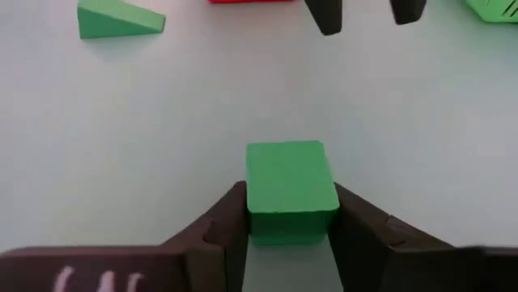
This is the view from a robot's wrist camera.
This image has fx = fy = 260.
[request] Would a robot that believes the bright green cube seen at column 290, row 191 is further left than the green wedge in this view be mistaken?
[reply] Yes.
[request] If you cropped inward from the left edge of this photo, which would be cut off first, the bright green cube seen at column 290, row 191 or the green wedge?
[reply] The green wedge.
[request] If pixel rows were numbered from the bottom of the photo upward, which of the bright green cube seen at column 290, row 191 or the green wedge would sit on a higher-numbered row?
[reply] The green wedge.
